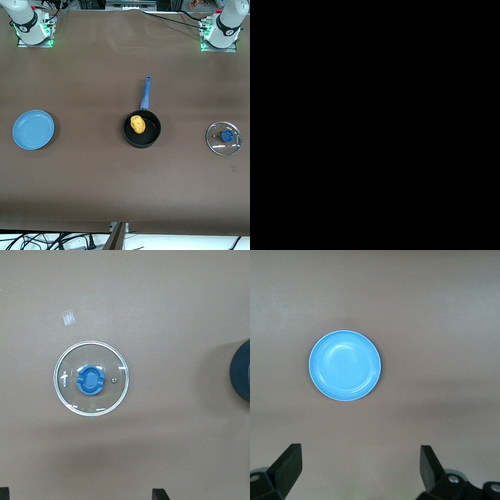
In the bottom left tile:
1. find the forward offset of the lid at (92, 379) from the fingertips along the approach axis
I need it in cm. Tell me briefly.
About 35.3cm, forward only.
